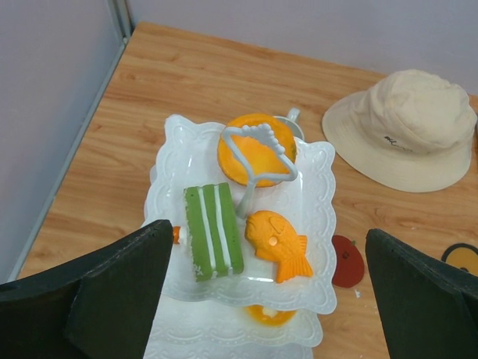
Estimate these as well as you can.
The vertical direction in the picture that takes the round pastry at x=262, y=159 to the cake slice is down.
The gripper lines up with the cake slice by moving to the left.
